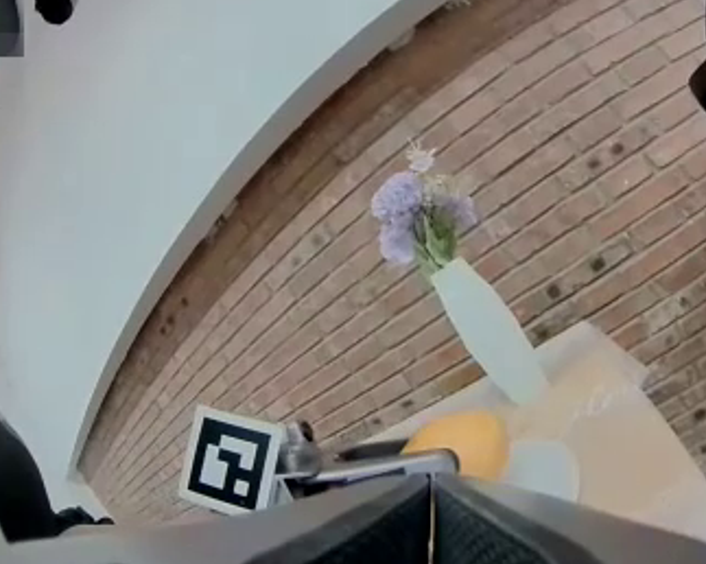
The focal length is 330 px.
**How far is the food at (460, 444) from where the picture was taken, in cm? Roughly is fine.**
~22 centimeters

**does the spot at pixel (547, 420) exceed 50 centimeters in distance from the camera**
nope

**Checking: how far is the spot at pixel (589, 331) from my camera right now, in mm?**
~427 millimeters

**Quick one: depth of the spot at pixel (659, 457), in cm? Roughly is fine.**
~16 centimeters

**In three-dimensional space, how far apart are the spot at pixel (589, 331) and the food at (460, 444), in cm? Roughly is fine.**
~36 centimeters

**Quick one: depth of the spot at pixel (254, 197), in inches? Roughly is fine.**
~36 inches

